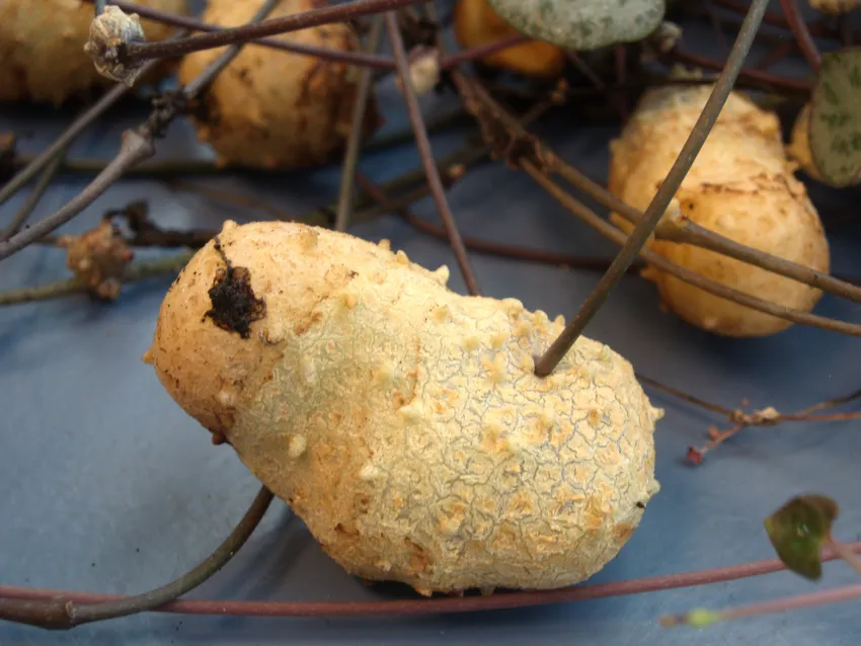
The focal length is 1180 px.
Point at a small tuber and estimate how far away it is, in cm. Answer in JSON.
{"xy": [407, 412], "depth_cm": 6.4}
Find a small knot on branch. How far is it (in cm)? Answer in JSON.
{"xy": [114, 45], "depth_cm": 6.7}
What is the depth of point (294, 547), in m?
0.08
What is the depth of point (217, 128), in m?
0.09
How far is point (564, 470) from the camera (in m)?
0.07
